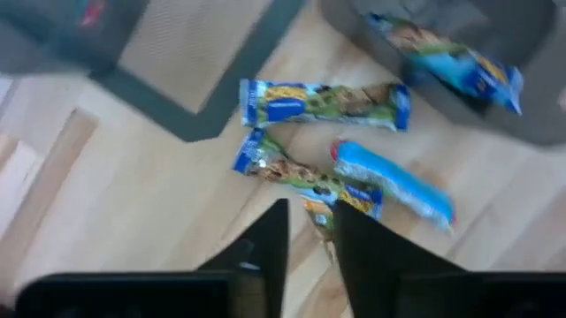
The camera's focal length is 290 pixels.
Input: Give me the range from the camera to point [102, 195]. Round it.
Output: Somewhere near 0.25 m.
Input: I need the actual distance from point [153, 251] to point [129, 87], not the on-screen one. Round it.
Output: 0.15 m or so.
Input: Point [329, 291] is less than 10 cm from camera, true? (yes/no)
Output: No.
